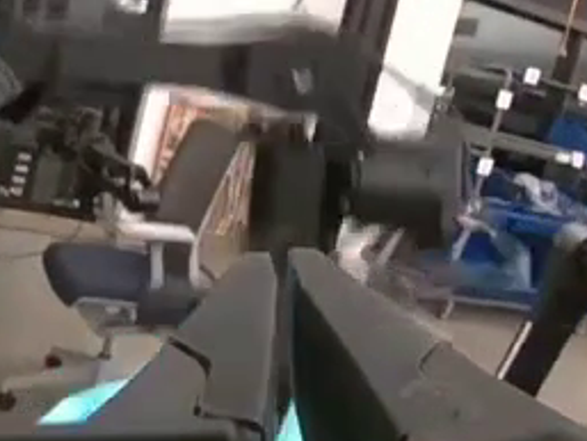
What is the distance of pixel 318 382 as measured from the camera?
86 millimetres

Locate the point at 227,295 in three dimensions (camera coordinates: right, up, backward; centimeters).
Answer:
(-0.8, -0.9, -8.9)

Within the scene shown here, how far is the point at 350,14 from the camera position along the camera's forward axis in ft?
2.013

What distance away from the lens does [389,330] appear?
81mm

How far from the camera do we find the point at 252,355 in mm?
73

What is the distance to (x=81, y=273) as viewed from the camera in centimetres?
242.4

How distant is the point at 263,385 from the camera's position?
68 mm

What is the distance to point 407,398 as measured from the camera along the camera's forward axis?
0.067 m

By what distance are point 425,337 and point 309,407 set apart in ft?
0.065

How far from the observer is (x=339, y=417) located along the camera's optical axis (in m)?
0.079

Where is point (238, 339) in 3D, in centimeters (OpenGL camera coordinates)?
(-0.6, -1.2, -7.6)

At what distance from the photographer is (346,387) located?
0.076 metres

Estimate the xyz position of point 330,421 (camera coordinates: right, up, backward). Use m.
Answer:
(0.004, -0.022, -0.083)
